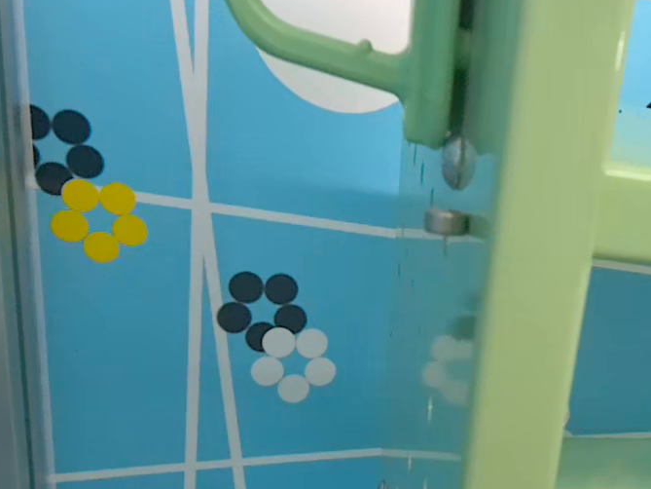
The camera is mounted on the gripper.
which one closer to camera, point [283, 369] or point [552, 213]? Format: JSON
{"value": "point [552, 213]"}
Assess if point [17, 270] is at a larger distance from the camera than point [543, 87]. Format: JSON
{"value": true}
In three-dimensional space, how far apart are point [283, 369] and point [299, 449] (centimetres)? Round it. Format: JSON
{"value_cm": 5}
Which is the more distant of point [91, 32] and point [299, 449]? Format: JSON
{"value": "point [299, 449]"}
